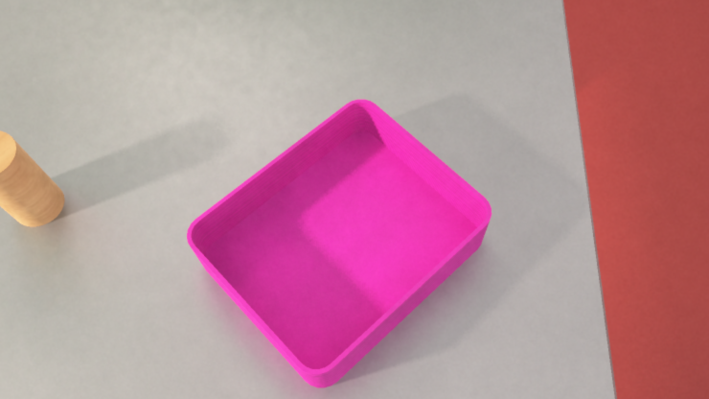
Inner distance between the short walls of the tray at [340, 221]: 13.8 centimeters
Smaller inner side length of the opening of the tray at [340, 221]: 11.3 centimeters
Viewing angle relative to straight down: 28 deg
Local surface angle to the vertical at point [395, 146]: 0 deg
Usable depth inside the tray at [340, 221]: 3.2 centimeters
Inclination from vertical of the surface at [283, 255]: 90 deg
